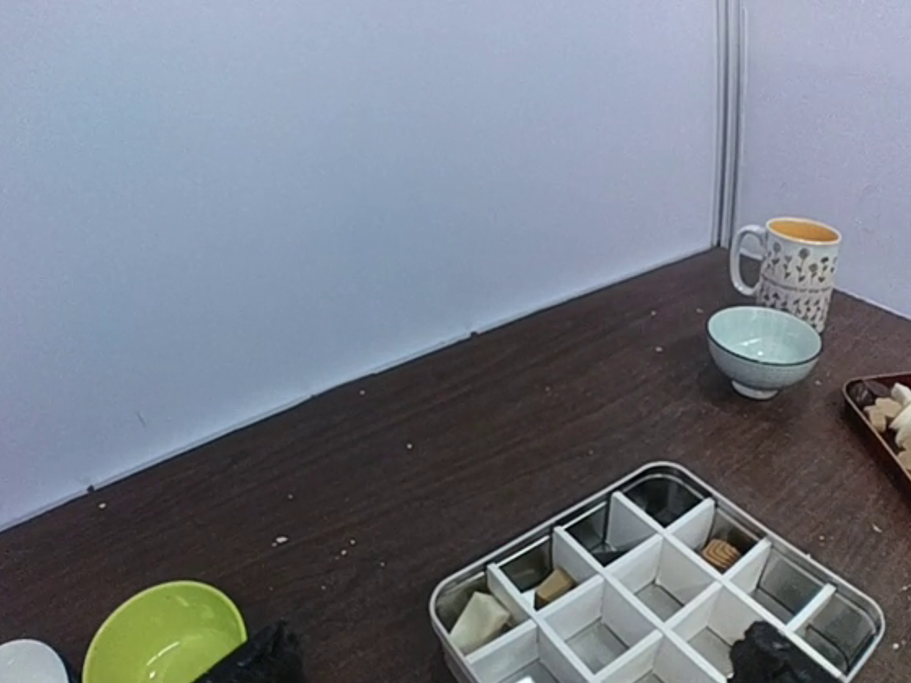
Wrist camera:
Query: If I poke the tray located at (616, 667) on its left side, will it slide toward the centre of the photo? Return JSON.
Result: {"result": "no"}
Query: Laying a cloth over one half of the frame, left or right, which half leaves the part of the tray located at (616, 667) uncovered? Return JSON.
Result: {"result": "left"}
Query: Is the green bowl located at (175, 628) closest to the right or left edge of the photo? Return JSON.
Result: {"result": "left"}
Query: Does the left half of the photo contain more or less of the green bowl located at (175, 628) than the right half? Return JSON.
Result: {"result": "more"}
